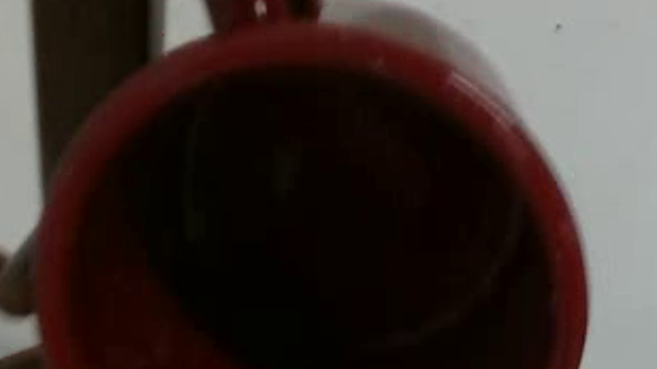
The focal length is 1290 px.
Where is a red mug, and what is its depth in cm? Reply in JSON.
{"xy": [312, 269], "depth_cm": 31.6}
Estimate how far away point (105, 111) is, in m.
0.215
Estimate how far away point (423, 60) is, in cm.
21.1
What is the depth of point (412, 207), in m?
0.308
